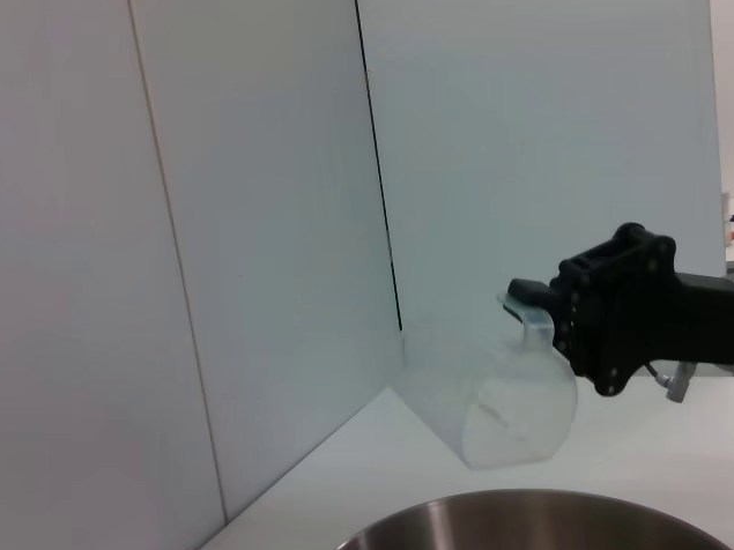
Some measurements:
[INFO] the surface at (249, 288) depth (from camera): 66.1 cm.
[INFO] farther one between the surface at (140, 459) and the surface at (311, 175): The surface at (311, 175).
[INFO] estimated depth of the surface at (561, 145): 83.2 cm.
[INFO] the surface at (225, 117) camera depth: 64.0 cm.
[INFO] proximity winner the surface at (204, 295) vs the surface at (64, 461): The surface at (64, 461).
